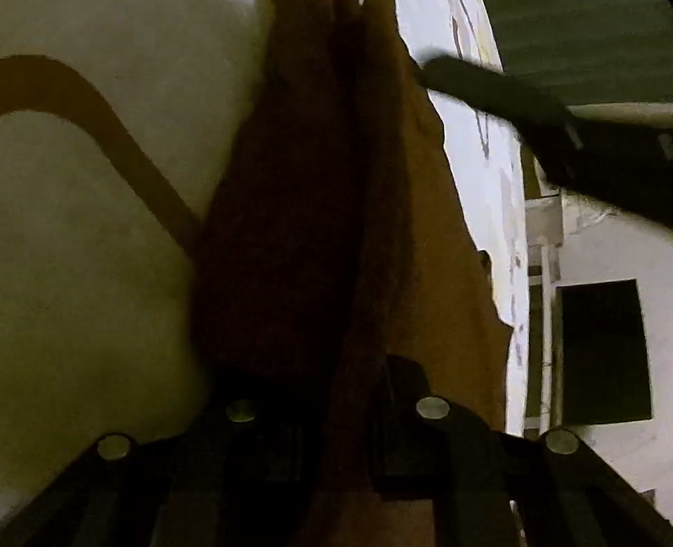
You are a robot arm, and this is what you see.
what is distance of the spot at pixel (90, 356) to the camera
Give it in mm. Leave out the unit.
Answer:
69
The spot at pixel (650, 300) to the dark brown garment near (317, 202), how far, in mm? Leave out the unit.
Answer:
2670
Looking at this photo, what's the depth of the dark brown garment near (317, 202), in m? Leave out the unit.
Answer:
0.109
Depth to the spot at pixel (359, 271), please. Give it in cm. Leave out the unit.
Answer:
10.6
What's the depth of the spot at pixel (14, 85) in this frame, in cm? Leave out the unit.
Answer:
5.1
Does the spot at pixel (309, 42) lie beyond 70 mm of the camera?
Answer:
yes
